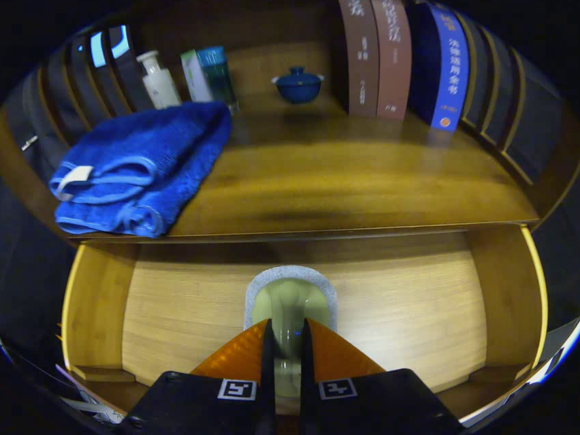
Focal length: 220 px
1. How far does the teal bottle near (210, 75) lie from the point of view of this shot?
Approx. 23.7 centimetres.
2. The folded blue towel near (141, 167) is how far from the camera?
Approx. 13.9 centimetres.
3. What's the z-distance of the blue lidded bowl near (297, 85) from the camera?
Approx. 24.3 centimetres.
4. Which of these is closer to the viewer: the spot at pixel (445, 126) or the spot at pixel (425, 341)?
The spot at pixel (425, 341).
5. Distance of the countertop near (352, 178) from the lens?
Approx. 17.2 centimetres.
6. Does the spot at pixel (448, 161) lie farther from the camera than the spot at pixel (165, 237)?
Yes.
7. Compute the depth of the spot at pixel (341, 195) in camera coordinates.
Approx. 16.1 centimetres.
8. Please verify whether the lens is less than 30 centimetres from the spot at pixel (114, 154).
Yes.
